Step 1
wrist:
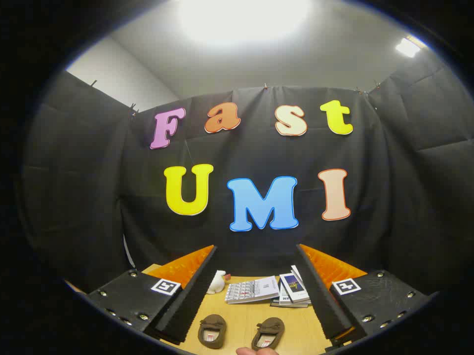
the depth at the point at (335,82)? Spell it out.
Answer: One hundred seventy-six centimetres.
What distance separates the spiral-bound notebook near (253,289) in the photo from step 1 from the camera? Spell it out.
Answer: Fifty-four centimetres.
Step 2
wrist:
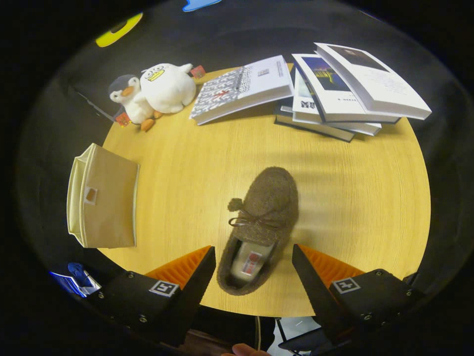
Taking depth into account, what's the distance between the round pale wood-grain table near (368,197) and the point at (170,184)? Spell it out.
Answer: Forty-one centimetres.
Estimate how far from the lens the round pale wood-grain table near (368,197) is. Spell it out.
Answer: Twenty-two centimetres.
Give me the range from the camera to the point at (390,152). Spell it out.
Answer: Twenty-two centimetres.
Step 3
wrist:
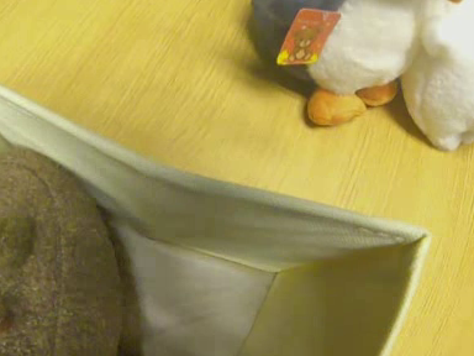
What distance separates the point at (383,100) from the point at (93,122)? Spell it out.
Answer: Twenty-five centimetres.
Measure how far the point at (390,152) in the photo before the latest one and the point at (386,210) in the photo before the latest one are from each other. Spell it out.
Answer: Fifteen centimetres.
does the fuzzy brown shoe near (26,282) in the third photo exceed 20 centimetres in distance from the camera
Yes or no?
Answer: No.
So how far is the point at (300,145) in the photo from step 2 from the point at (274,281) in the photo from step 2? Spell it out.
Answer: Thirty centimetres.
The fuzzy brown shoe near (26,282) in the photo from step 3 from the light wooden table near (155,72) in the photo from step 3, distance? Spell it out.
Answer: Twenty-four centimetres.
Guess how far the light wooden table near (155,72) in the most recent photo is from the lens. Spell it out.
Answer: Thirty-two centimetres.
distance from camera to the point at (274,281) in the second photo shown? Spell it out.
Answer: Twenty-three centimetres.
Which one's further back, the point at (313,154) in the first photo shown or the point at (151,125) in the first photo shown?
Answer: The point at (151,125) in the first photo shown.
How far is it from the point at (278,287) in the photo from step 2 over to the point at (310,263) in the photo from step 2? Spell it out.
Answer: Nineteen centimetres.
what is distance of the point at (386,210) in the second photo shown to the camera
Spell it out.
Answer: Twenty centimetres.
